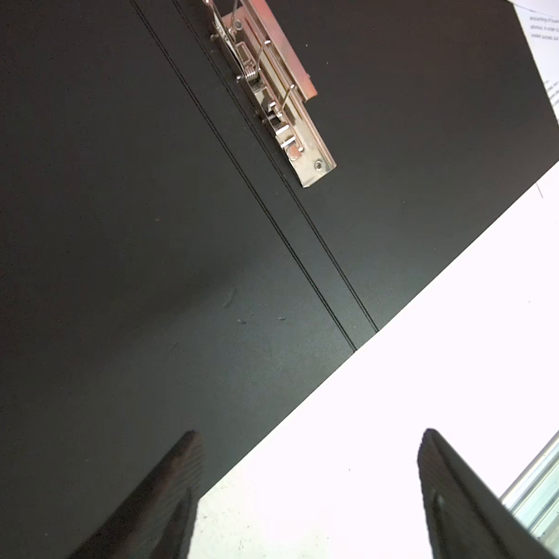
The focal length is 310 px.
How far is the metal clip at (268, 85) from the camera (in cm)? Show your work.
Actual size ≈ 3.4 cm
Opposite edges: (249, 97), (302, 66)
Size in pixels = √((302 − 249)² + (97 − 66)²) = 61 px
Depth = focal length × actual size ÷ size in pixels = 310 × 3.4 ÷ 61 = 17.3 cm
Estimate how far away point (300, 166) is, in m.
0.200
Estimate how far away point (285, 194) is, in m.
0.197
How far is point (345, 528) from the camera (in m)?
0.220
